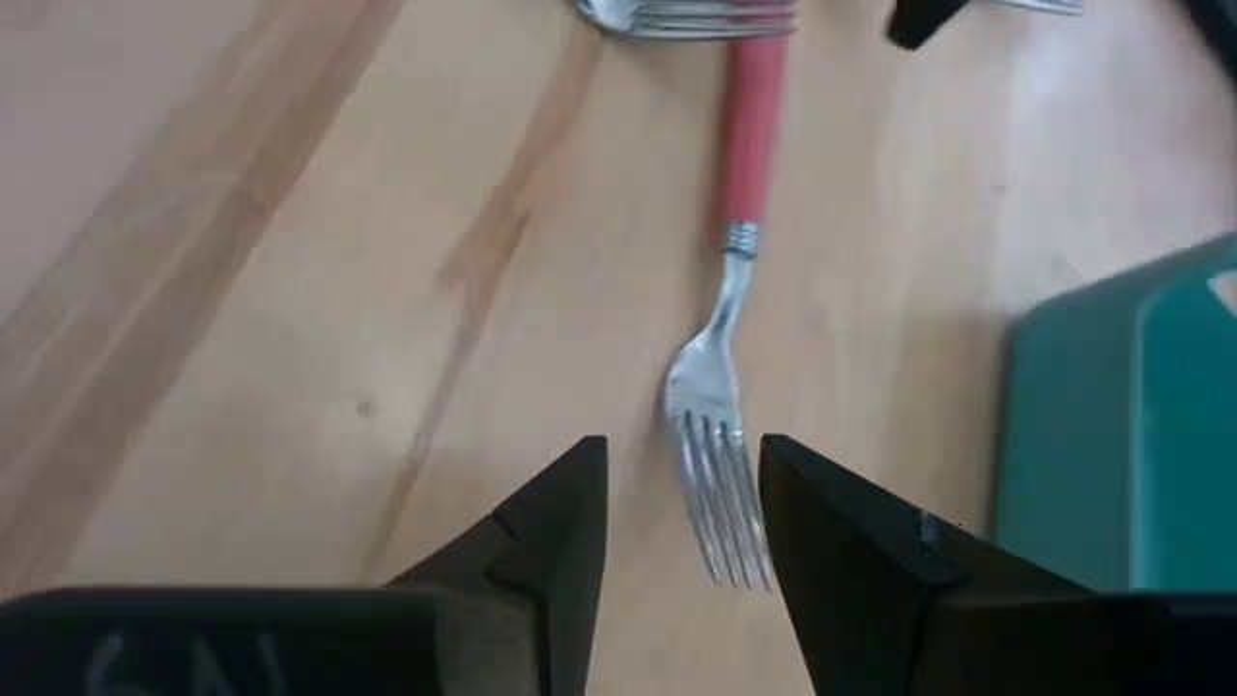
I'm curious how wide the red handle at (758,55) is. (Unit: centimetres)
Approximately 1.6 cm.
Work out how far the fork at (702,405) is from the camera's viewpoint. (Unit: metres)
Approximately 0.167 m.
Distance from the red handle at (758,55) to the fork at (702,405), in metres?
Approximately 0.115 m.
